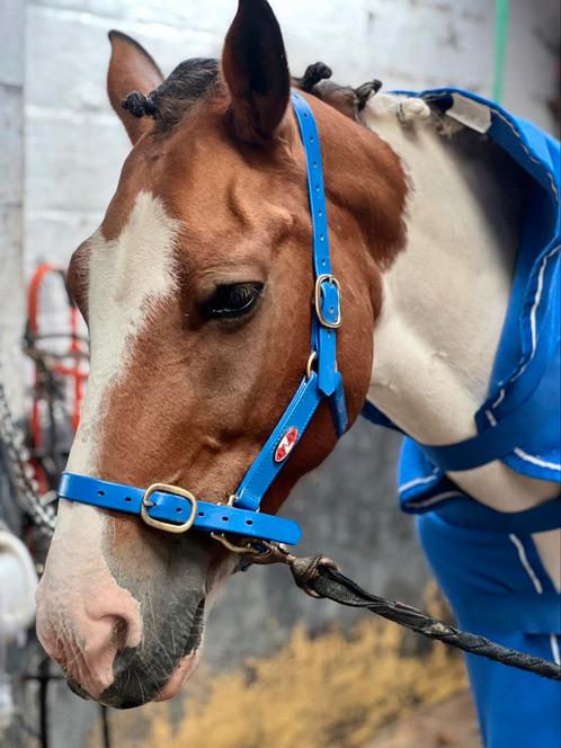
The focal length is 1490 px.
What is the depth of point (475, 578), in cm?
178.4
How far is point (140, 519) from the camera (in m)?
1.407
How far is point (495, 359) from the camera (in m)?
1.679
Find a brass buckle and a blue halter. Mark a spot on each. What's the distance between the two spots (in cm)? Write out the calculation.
Brass buckle: pixel (168, 524), depth ≈ 140.5 cm
Blue halter: pixel (288, 426), depth ≈ 147.7 cm
Difference across the image ≈ 14.5 cm
Depth difference = 147.7 - 140.5 = 7.2 cm
Distance = √(difference across the image² + depth difference²) = √(14.5² + 7.2²) = 16.2 cm
